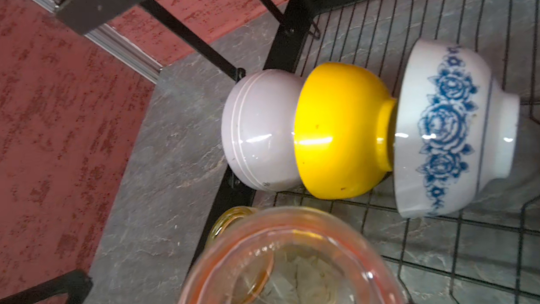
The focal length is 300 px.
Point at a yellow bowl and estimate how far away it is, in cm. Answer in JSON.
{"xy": [343, 124], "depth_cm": 20.5}
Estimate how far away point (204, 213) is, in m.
0.421
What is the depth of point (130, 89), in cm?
72.1
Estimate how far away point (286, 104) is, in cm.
24.8
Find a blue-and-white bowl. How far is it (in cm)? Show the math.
Pixel: (458, 114)
Opposite edges: (396, 126), (515, 137)
Size in pixels = √((515 - 396)² + (137 - 126)²) = 120 px
Real size ≈ 6.7 cm
Depth = focal length × real size / size in pixels = 300 × 6.7 / 120 = 16.8 cm
